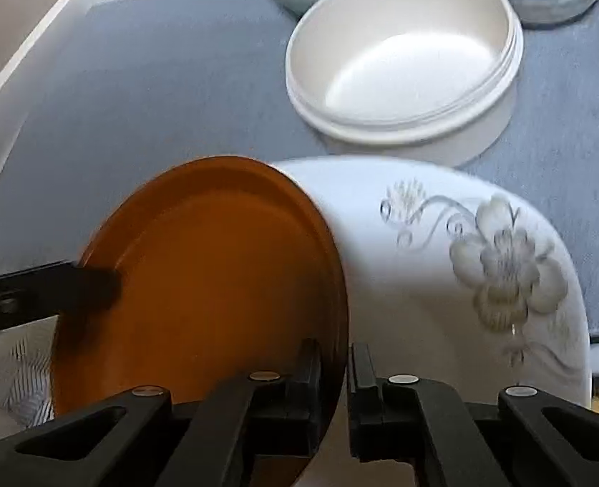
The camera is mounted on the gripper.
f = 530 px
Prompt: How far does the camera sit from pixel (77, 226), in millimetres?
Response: 348 millimetres

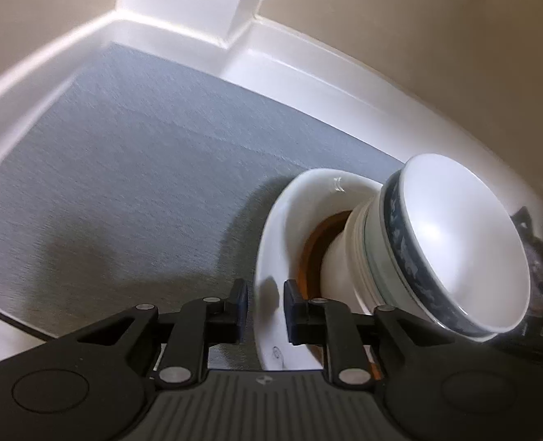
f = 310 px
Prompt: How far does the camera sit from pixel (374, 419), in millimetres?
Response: 48 millimetres

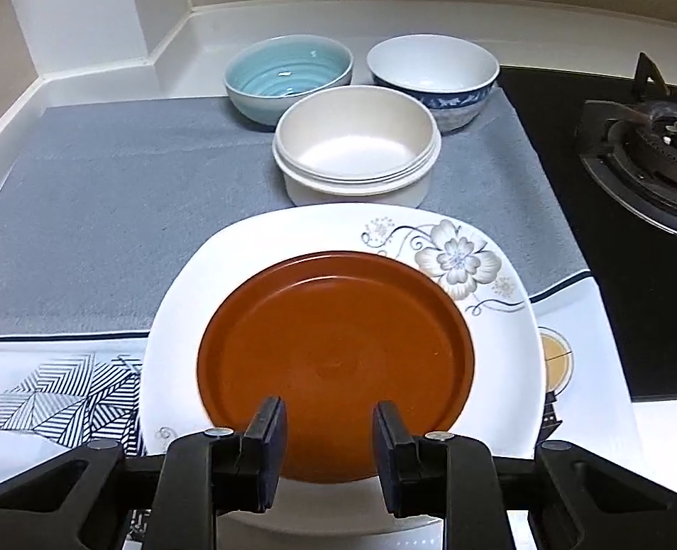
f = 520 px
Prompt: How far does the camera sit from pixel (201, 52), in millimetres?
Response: 633 millimetres

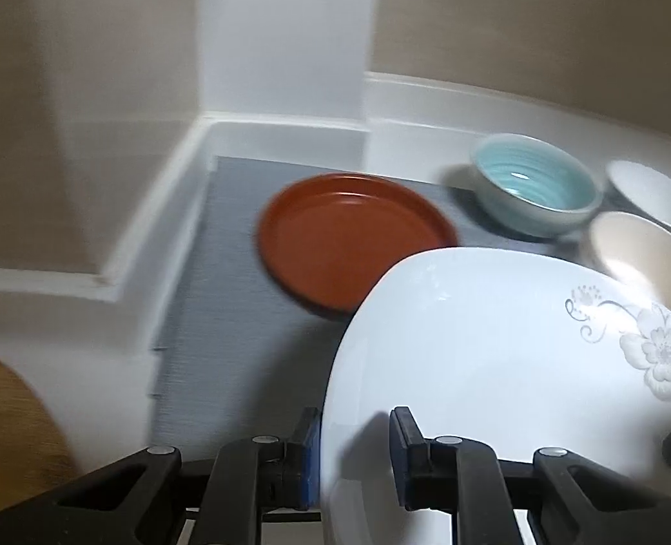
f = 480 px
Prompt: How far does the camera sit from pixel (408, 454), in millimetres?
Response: 106 millimetres

